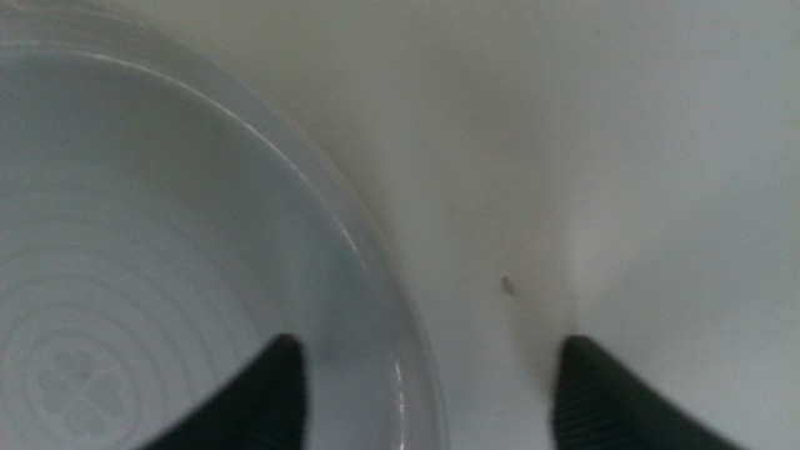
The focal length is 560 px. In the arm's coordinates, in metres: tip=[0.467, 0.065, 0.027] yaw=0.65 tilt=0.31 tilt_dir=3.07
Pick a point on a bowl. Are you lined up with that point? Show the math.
Bowl: at (149, 250)
Spot straight below the gripper: (444, 347)
Gap right in the image ≈ -0.072 m
Gap up in the image ≈ 0.021 m
Image right, in the arm's axes = (cos(yaw), sin(yaw)) = (cos(0.65), sin(0.65)) = (0.796, 0.605)
Image up, in the arm's axes = (-sin(yaw), cos(yaw)) = (-0.605, 0.796)
Move = gap right × image right + gap up × image up = -0.072 × (0.796, 0.605) + 0.021 × (-0.605, 0.796) = (-0.070, -0.027) m
Target = tip + move = (0.467, 0.065) + (-0.070, -0.027) = (0.397, 0.038) m
Length of the move = √((-0.070)² + (-0.027)²) = 0.075 m
Lined up (within 0.02 m)? 0.075 ≥ 0.02, so no
